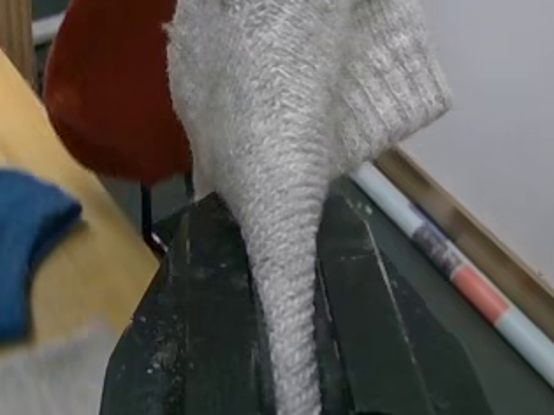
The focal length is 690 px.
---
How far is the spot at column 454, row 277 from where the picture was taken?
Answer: 123.5 cm
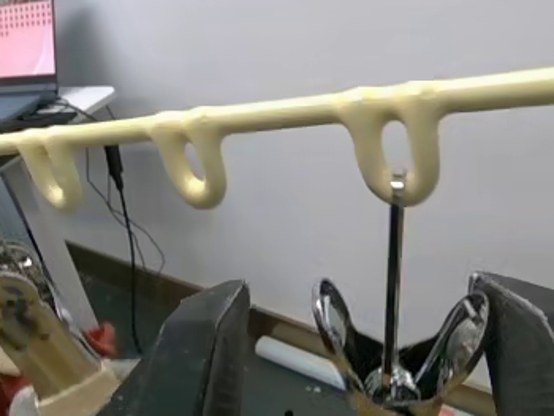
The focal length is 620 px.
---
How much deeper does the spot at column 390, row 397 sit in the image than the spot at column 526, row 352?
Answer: 2.1 cm
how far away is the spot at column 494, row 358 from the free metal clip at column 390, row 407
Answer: 1.9 cm
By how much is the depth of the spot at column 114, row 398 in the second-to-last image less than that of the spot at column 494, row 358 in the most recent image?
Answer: 3.1 cm
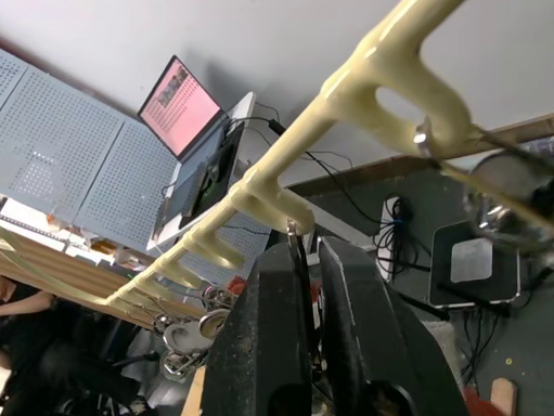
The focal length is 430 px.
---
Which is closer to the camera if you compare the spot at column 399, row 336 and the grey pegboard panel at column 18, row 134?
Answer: the spot at column 399, row 336
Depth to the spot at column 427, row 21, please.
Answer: 7.3 cm
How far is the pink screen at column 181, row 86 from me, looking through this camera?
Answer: 136.2 cm
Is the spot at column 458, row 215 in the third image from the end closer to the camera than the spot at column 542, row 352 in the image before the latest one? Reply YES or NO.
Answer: NO
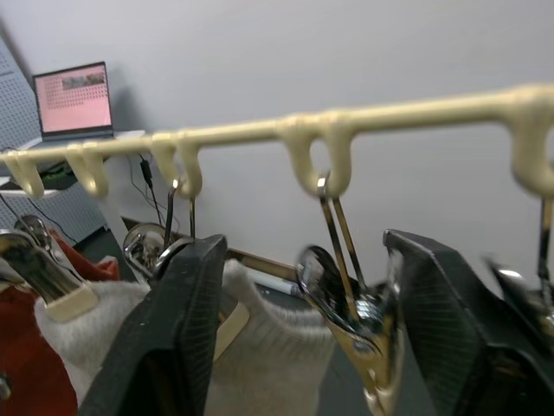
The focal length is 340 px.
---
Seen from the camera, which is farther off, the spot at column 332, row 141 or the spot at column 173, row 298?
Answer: the spot at column 332, row 141
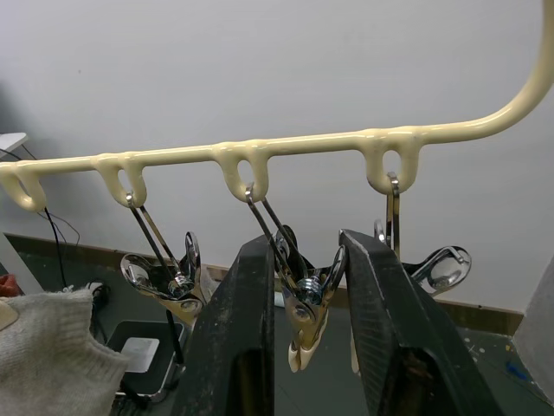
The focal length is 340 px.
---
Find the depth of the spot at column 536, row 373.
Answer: 83.0 cm
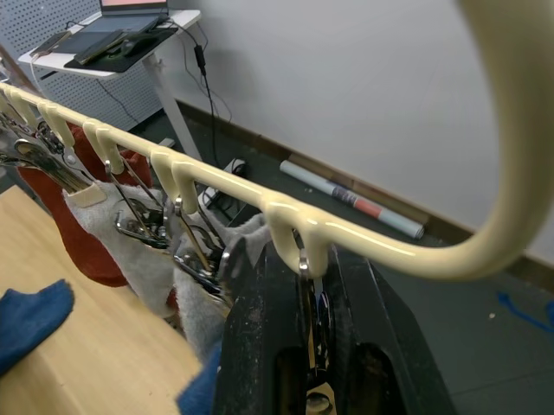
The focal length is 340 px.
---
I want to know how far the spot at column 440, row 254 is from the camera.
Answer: 6.0 cm
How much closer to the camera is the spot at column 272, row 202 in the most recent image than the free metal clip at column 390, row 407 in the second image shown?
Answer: 2.9 cm
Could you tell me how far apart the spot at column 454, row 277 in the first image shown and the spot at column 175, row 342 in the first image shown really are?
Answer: 121.5 cm
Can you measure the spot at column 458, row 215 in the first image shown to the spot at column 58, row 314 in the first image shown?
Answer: 107.2 cm
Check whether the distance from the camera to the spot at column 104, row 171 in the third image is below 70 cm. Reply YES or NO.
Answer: NO
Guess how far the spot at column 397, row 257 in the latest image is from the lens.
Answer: 6.0 cm
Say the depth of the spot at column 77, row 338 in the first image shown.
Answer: 25.9 cm
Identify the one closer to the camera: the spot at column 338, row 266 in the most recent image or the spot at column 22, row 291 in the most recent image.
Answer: the spot at column 338, row 266 in the most recent image
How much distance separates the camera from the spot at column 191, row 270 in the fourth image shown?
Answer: 7.6 cm
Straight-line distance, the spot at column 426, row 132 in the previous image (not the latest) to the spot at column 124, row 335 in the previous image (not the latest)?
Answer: 111.6 cm
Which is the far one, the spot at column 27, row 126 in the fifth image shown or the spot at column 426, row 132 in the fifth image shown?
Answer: the spot at column 27, row 126 in the fifth image shown
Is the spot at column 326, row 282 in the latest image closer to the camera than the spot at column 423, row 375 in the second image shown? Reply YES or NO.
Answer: YES
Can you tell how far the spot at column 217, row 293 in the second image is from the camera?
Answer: 9.3 cm
